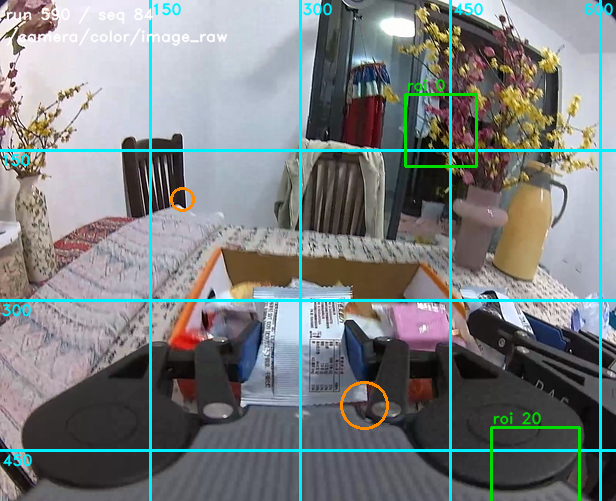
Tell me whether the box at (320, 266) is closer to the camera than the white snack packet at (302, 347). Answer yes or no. no
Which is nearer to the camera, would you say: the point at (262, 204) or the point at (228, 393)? Should be the point at (228, 393).
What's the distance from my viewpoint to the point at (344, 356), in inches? 5.1 inches from the camera.
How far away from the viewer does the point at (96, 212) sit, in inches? Its depth is about 26.0 inches.
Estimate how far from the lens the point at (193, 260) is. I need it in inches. About 20.5 inches from the camera.
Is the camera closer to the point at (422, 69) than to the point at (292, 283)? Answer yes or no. no
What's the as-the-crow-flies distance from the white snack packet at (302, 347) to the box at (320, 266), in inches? It comes to 11.8 inches.
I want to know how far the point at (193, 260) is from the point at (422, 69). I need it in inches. Roughly 101.6 inches in a straight line.
